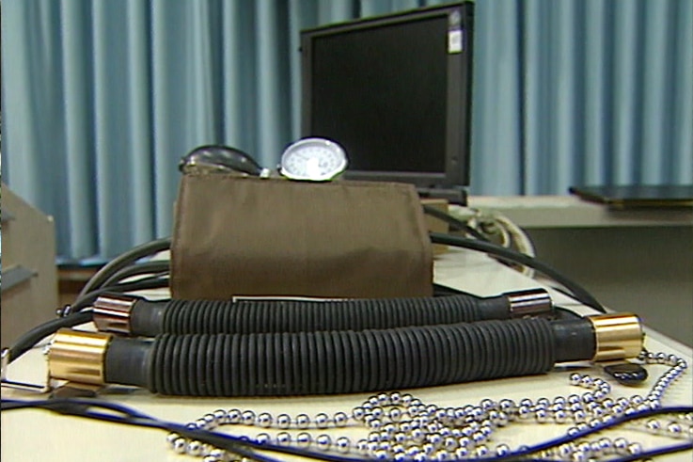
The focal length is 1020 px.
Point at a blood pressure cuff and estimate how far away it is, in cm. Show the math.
Location: (298, 239)
Opposite edges: (174, 235), (430, 243)
Apparent size = sqrt((430 - 174)**2 + (243 - 235)**2) = 256 px
Physical size ~ 15.2 cm
Depth = focal length * physical size / apparent size = 1020 * 15.2 / 256 = 60.6 cm
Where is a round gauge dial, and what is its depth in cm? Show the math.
Location: (313, 160)
Opposite edges: (279, 165), (346, 157)
Apparent size = sqrt((346 - 279)**2 + (165 - 157)**2) = 67 px
Physical size ~ 5.7 cm
Depth = focal length * physical size / apparent size = 1020 * 5.7 / 67 = 86.8 cm
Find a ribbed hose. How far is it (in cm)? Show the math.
Location: (322, 313)
Opposite edges: (131, 321), (548, 306)
Apparent size = sqrt((548 - 131)**2 + (321 - 306)**2) = 417 px
Physical size ~ 21.9 cm
Depth = focal length * physical size / apparent size = 1020 * 21.9 / 417 = 53.6 cm
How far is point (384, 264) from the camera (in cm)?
60.8
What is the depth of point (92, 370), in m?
0.472
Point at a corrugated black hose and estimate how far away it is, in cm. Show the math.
Location: (346, 359)
Opposite edges: (49, 359), (594, 344)
Apparent size = sqrt((594 - 49)**2 + (359 - 344)**2) = 545 px
Physical size ~ 25.7 cm
Depth = focal length * physical size / apparent size = 1020 * 25.7 / 545 = 48.1 cm
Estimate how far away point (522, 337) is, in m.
0.501
